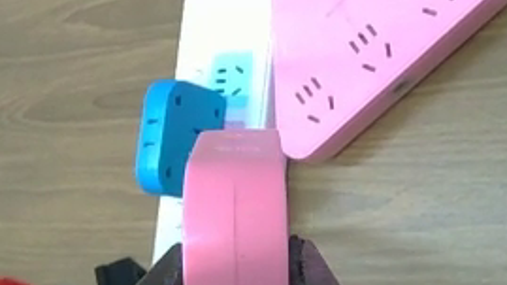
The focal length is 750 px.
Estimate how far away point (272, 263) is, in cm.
11.7
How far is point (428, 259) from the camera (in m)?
0.382
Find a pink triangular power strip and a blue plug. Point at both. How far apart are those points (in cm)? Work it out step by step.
Pink triangular power strip: at (374, 4), depth ≈ 38.1 cm
Blue plug: at (178, 108), depth ≈ 39.7 cm
Offset in the image plane ≈ 11.5 cm
Depth offset = 39.7 − 38.1 = 1.6 cm
Straight-line distance = √(offset in the image plane² + depth offset²) = √(11.5² + 1.6²) = 11.6 cm
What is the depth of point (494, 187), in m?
0.365
